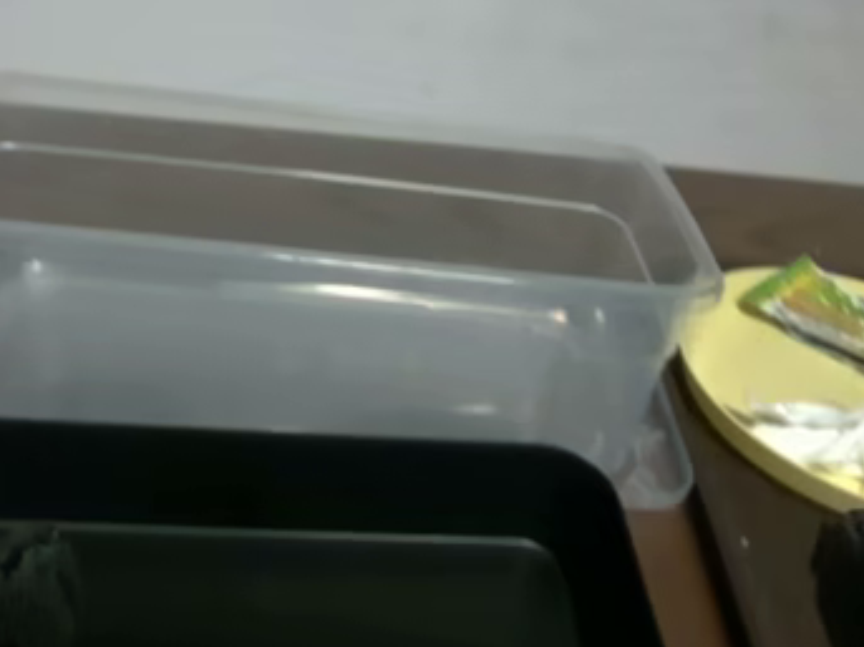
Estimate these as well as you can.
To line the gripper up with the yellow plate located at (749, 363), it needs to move 16 cm to the right.
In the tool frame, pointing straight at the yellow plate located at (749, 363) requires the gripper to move down.
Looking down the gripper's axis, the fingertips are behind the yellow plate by 29 cm.
